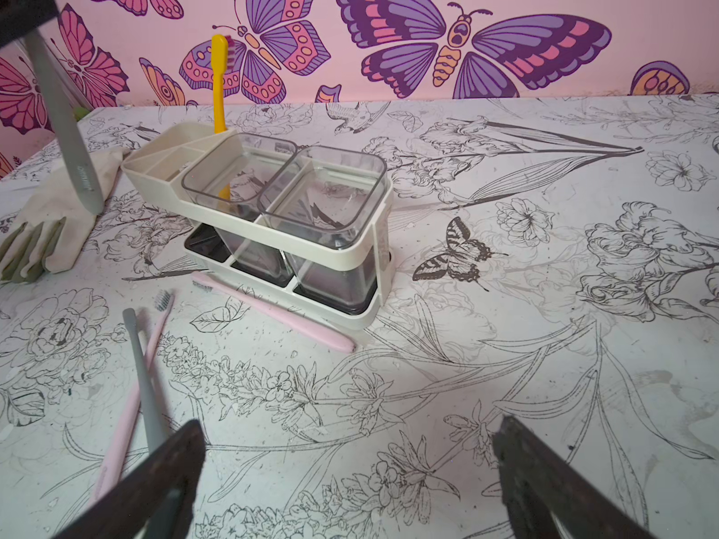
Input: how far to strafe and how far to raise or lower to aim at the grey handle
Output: 16.7 centimetres to the left / 7.2 centimetres up
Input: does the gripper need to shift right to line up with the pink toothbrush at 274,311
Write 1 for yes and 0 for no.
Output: 0
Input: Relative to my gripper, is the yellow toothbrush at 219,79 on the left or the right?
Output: left
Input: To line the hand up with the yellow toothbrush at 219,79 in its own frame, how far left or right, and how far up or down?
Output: 10.7 centimetres to the left / 10.3 centimetres up
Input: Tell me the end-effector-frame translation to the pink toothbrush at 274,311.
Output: 7.0 centimetres to the left / 7.2 centimetres down / 16.7 centimetres forward
